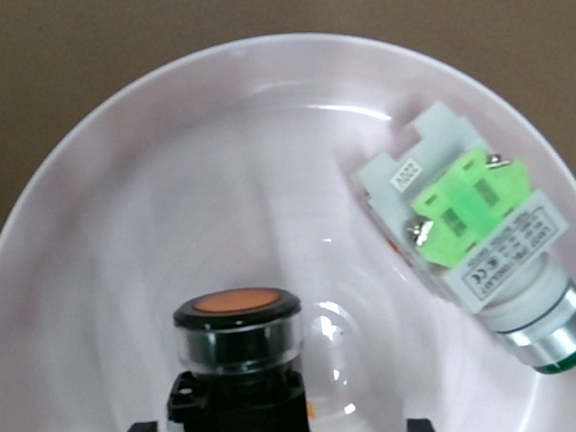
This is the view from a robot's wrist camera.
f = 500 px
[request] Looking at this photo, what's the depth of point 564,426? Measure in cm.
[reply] 15.1 cm
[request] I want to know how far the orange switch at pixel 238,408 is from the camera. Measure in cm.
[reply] 12.6 cm
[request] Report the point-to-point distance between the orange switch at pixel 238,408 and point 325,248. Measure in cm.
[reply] 5.5 cm
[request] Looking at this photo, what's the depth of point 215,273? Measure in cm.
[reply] 15.4 cm
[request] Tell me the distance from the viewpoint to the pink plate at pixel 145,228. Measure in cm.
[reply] 15.2 cm
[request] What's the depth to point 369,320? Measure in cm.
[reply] 15.7 cm
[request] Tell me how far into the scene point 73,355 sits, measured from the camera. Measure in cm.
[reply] 15.0 cm
